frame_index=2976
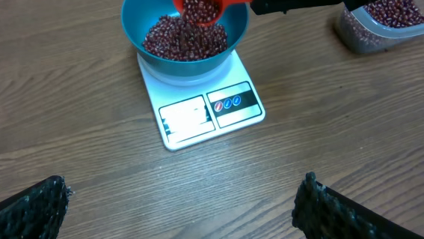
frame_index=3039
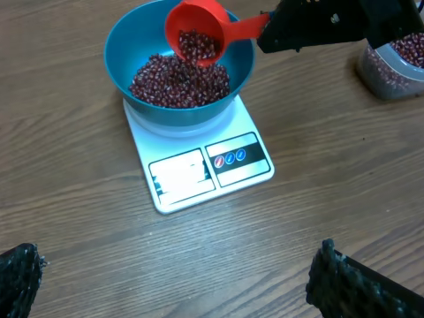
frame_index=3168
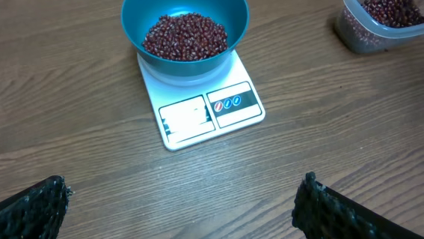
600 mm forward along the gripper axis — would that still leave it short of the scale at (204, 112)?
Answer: no
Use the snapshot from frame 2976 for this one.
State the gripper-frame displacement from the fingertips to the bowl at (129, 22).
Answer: left: 77 mm, then up: 27 mm, then forward: 277 mm
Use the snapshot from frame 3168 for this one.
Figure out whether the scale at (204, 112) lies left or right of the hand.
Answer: right
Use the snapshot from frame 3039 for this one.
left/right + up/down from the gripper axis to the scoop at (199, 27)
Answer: right: 18 mm, then up: 65 mm
